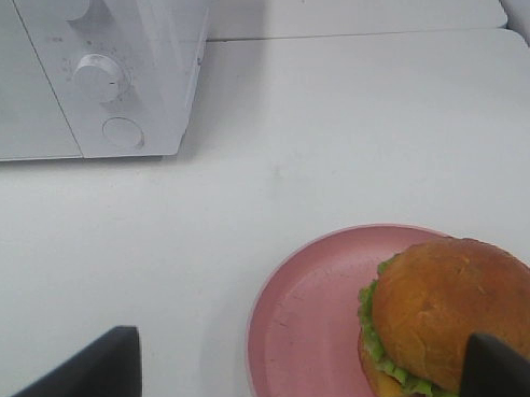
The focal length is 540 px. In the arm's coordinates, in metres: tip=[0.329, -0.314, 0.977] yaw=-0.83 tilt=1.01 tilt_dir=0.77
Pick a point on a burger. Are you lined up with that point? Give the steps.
Burger: pixel (451, 313)
Going straight down, the gripper lands: below the picture
Gap right in the picture: about 0.077 m
Gap up in the picture: about 0.090 m
Picture right, in the arm's axes = (cos(yaw), sin(yaw)) = (cos(-0.83), sin(-0.83)) = (0.675, -0.738)
Picture up, in the arm's axes = (-sin(yaw), cos(yaw)) = (0.738, 0.675)
Move = gap right * picture right + gap up * picture up = 0.077 * (0.675, -0.738) + 0.090 * (0.738, 0.675) = (0.118, 0.004) m
Goal = tip + move = (0.329, -0.314) + (0.118, 0.004) = (0.447, -0.310) m
Length of the move = sqrt(0.118^2 + 0.004^2) = 0.118 m
Lined up (within 0.02 m)? 0.118 >= 0.02, so no
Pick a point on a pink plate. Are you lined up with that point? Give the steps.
Pink plate: pixel (306, 366)
Going straight down, the gripper lands: below the picture
Gap right in the picture: about -0.003 m
Gap up in the picture: about 0.099 m
Picture right, in the arm's axes = (cos(yaw), sin(yaw)) = (cos(-0.83), sin(-0.83)) = (0.675, -0.738)
Picture up, in the arm's axes = (-sin(yaw), cos(yaw)) = (0.738, 0.675)
Move = gap right * picture right + gap up * picture up = -0.003 * (0.675, -0.738) + 0.099 * (0.738, 0.675) = (0.071, 0.069) m
Goal = tip + move = (0.329, -0.314) + (0.071, 0.069) = (0.400, -0.245) m
Length of the move = sqrt(0.071^2 + 0.069^2) = 0.099 m
Lined up (within 0.02 m)? 0.099 >= 0.02, so no
